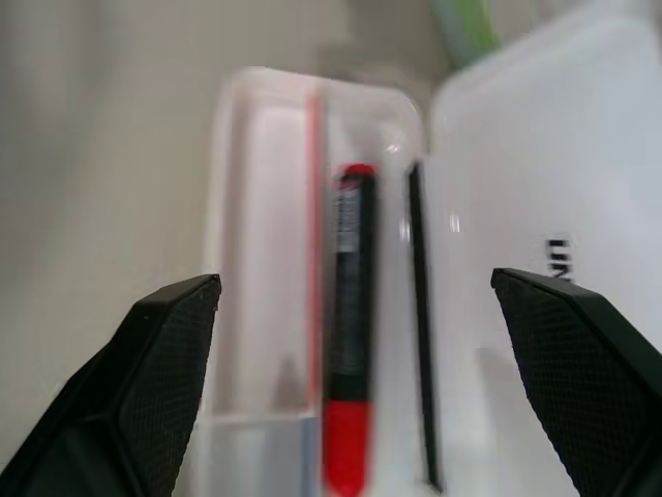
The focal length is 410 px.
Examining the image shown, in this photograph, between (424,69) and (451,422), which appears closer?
(451,422)

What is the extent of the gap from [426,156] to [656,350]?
0.129 metres

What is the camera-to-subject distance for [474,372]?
0.152 meters

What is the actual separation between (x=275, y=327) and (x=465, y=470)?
3.50 inches

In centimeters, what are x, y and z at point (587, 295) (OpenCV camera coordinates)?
(4.8, 0.9, 7.4)

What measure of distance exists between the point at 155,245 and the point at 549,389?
140 millimetres

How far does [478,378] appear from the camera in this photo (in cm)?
15.1

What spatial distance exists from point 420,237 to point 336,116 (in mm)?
66

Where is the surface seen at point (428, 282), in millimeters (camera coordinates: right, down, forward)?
(42, 14, 165)

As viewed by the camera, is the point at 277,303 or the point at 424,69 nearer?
the point at 277,303

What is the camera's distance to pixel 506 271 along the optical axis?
96 mm

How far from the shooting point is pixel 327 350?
160mm

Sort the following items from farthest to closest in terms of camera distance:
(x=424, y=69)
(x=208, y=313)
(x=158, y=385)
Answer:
(x=424, y=69), (x=208, y=313), (x=158, y=385)

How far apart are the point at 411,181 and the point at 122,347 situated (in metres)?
0.138

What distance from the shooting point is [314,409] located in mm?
154

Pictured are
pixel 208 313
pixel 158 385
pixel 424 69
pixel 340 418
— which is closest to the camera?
pixel 158 385

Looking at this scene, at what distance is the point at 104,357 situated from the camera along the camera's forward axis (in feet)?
0.205

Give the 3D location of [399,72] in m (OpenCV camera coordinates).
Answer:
(0.038, -0.090, 0.207)

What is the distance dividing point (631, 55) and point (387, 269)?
0.361 feet

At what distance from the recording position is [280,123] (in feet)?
0.578

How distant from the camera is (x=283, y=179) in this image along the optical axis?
17.2cm

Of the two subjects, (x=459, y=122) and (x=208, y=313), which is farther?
(x=459, y=122)

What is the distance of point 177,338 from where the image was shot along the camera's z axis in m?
0.075
